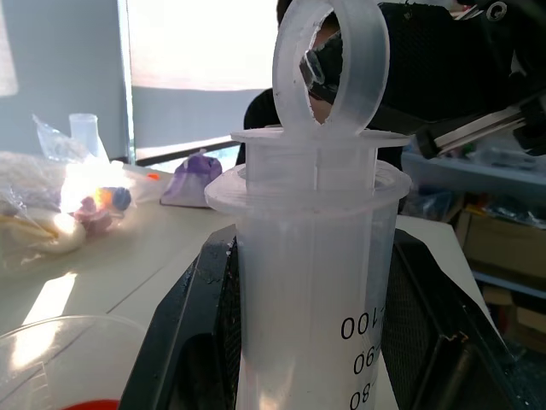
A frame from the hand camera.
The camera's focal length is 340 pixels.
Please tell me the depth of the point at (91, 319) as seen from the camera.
Approx. 0.183 m.
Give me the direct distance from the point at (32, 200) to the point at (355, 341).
Approx. 0.478 m.
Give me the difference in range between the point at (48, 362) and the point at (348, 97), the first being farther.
Approx. 0.117 m.
